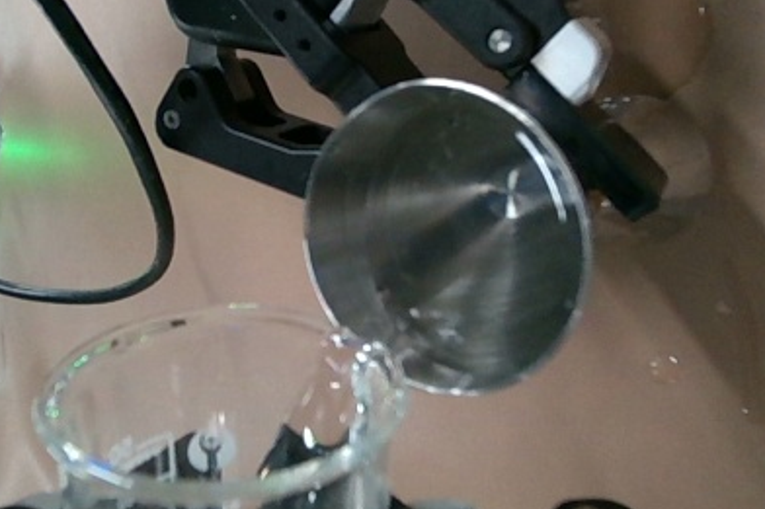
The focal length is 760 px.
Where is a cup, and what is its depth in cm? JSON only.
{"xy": [217, 437], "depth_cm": 15.1}
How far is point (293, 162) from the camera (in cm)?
18.6
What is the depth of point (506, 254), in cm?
14.3
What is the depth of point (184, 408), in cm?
15.2
